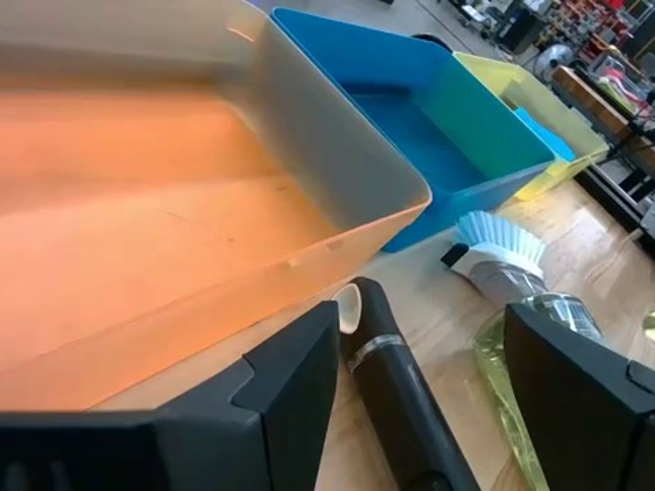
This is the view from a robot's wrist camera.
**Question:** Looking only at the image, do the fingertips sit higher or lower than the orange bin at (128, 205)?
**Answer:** Lower.

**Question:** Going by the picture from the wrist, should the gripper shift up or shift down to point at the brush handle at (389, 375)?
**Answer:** Down.

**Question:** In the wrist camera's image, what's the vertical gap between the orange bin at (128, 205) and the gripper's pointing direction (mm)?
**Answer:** 1 mm up.

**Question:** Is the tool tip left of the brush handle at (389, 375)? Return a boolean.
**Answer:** False

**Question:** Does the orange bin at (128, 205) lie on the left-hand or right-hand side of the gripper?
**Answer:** Left.

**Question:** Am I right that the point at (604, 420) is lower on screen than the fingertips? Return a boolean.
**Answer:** True.

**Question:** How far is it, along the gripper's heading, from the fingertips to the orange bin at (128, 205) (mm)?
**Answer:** About 119 mm.

